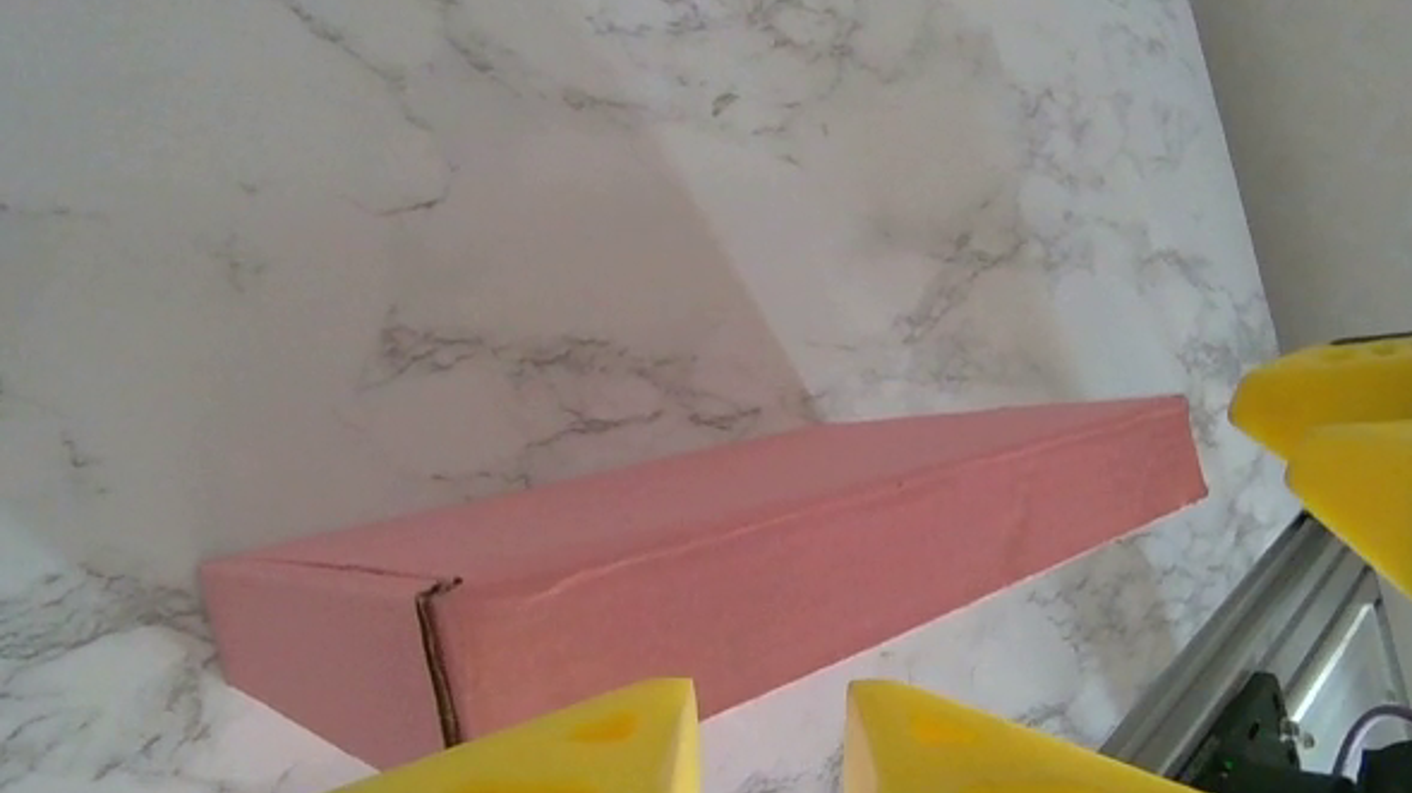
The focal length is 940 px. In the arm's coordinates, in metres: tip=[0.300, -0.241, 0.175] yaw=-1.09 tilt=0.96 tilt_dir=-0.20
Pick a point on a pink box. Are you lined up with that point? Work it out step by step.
Pink box: pixel (737, 566)
Spot straight below the gripper: (305, 652)
Error right in the picture ≈ 0.022 m
Error up in the picture ≈ 0.018 m
Picture right, in the arm's axes = (cos(yaw), sin(yaw)) = (cos(-1.09), sin(-1.09)) = (0.462, -0.887)
Picture up, in the arm's axes = (-sin(yaw), cos(yaw)) = (0.887, 0.462)
Move = error right * picture right + error up * picture up = 0.022 * (0.462, -0.887) + 0.018 * (0.887, 0.462) = (0.026, -0.011) m
Target = tip + move = (0.300, -0.241) + (0.026, -0.011) = (0.326, -0.252) m
Length of the move = sqrt(0.026^2 + (-0.011)^2) = 0.028 m
Lined up (within 0.02 m)? 0.028 >= 0.02, so no
